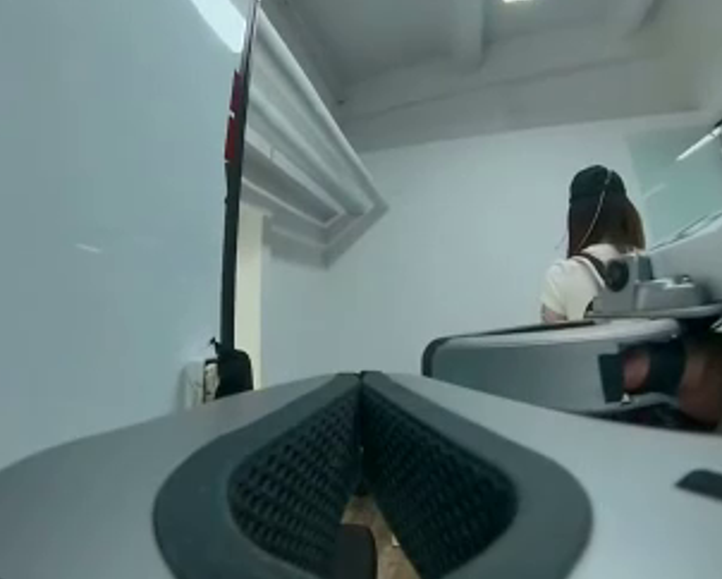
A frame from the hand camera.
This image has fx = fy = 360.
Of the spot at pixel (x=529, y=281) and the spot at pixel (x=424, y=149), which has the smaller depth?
The spot at pixel (x=529, y=281).
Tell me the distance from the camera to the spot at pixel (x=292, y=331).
2.51 meters.
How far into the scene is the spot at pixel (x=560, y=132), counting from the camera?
2.58 meters.
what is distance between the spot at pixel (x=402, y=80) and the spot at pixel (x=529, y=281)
2.24 meters.
